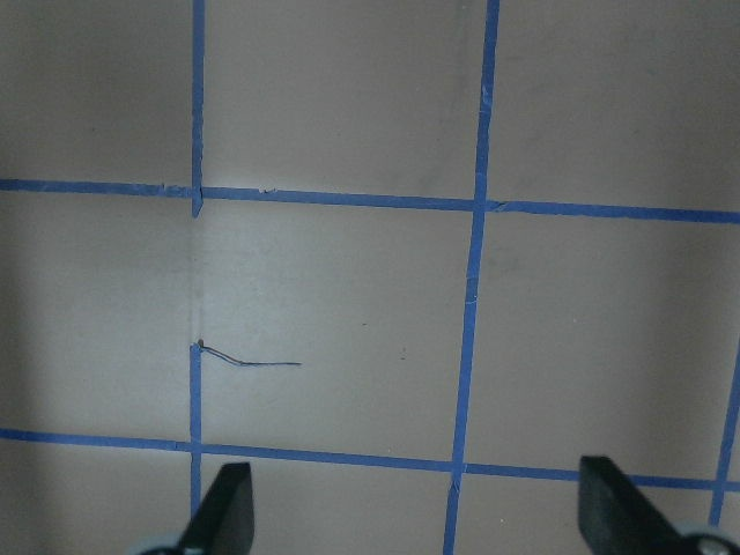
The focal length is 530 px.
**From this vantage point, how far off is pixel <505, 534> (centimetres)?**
50.2 cm

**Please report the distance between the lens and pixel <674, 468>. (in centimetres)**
48.3 cm

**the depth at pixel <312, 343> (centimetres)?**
48.3 cm

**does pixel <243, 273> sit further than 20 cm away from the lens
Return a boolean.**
True

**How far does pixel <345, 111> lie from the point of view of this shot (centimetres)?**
45.0 cm

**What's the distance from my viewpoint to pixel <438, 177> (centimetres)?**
45.4 cm

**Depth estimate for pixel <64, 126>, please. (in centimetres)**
46.5 cm

